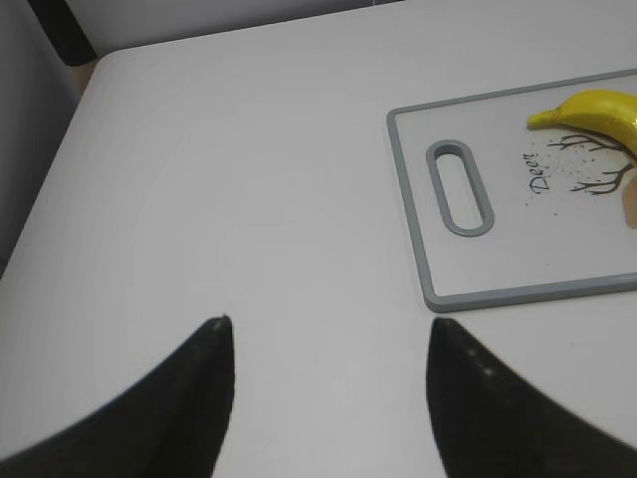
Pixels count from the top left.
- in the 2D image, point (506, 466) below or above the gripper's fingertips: Below.
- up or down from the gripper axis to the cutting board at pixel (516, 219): Down.
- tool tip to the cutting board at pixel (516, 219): 31.8 centimeters.
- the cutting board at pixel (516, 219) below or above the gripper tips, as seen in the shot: Above.
